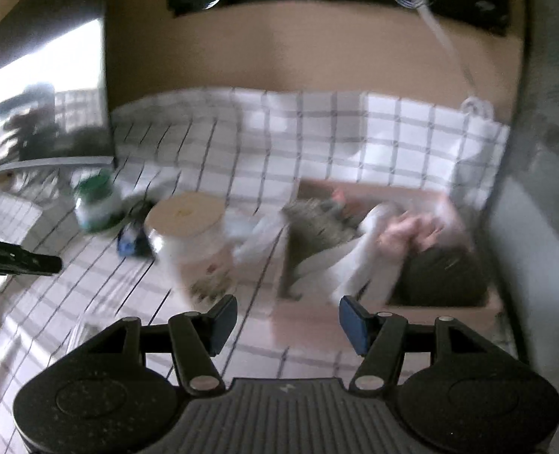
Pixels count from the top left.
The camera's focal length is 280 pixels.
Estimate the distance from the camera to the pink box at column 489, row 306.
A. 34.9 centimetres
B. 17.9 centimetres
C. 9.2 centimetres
B

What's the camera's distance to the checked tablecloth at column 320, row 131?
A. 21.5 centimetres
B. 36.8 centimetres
B

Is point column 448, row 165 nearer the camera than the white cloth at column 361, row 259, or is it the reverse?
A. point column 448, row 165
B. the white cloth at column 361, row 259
B

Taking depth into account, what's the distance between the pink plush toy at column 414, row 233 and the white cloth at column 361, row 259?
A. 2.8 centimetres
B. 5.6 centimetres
B

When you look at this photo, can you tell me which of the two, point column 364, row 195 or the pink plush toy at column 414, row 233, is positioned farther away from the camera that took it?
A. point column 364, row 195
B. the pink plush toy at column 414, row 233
A

